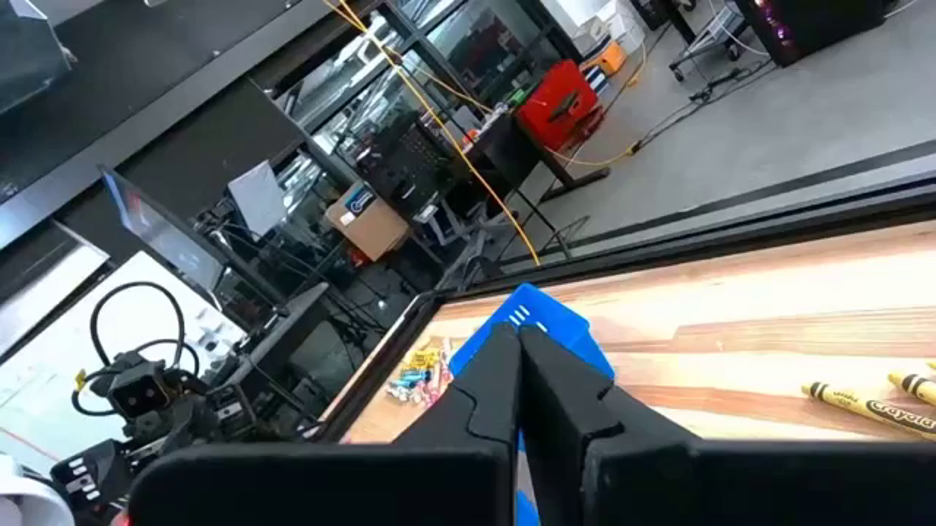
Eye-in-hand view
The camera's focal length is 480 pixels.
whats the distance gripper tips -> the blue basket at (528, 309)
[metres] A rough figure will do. Around 0.37 metres, I'd say.
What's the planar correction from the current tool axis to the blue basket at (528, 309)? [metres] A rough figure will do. Move 0.04 metres to the right and 0.16 metres down.
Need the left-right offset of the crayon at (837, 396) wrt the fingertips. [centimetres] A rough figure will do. 17 centimetres to the right.
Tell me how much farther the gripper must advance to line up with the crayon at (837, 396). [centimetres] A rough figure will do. 10 centimetres from the fingertips.
